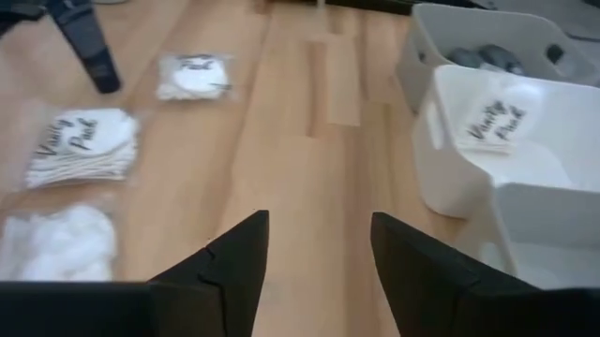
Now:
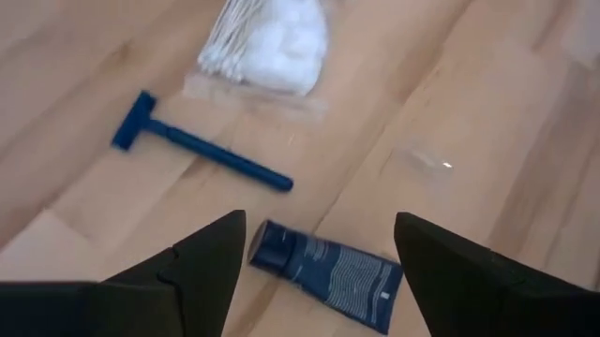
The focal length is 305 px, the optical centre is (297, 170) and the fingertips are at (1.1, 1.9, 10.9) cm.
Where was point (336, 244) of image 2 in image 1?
out of view
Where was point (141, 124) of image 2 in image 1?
out of view
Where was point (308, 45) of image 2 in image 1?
[89, 254]
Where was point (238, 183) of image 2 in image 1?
out of view
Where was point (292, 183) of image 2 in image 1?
out of view
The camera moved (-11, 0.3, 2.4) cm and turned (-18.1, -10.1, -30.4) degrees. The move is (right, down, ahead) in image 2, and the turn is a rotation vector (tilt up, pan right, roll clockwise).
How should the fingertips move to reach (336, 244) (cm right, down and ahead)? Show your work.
Same point in image 1: out of view, so can't triangulate
Estimated depth ≈ 18.5 cm
Right of the camera = (x - centre x) · depth / focal length = (336 - 297) · 18.5 / 305 = 2.4 cm
Down from the camera = (y - centre y) · depth / focal length = (244 - 170) · 18.5 / 305 = 4.5 cm
From the fingertips = (right, down, depth) - fingertips = (2.4, 4.5, 18.5) - (1.1, 1.9, 10.9) = (1.3, 2.6, 7.6) cm
Between the fingers? no
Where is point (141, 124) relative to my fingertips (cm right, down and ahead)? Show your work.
Same point in image 1: out of view, so can't triangulate
Estimated depth ≈ 18.9 cm
Right of the camera = (x - centre x) · depth / focal length = (141 - 297) · 18.9 / 305 = -9.7 cm
Down from the camera = (y - centre y) · depth / focal length = (124 - 170) · 18.9 / 305 = -2.9 cm
From the fingertips = (right, down, depth) - fingertips = (-9.7, -2.9, 18.9) - (1.1, 1.9, 10.9) = (-10.8, -4.8, 8.0) cm
Between the fingers? no
